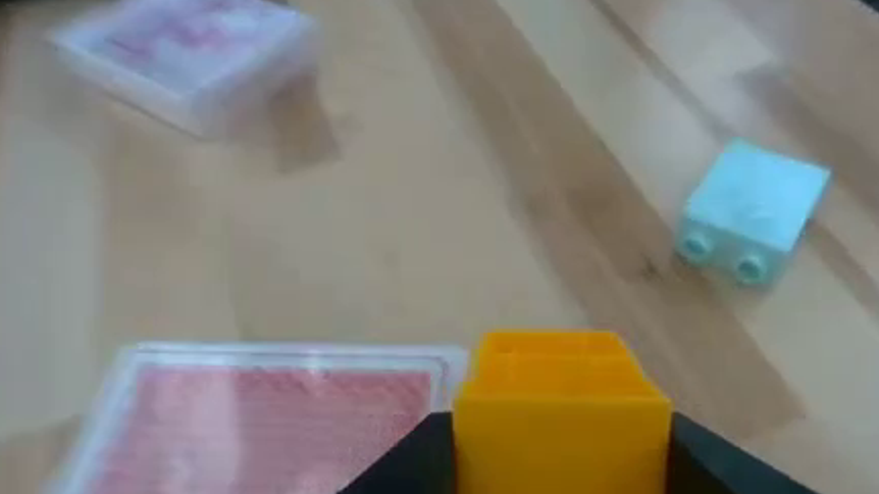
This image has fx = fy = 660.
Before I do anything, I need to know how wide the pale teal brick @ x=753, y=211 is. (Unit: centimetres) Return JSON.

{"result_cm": 3}

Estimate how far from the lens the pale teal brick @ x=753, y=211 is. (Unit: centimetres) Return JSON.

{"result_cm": 19}

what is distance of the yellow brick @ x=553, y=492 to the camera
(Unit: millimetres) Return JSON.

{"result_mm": 92}

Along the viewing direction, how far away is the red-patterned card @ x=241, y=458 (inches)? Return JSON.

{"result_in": 6}

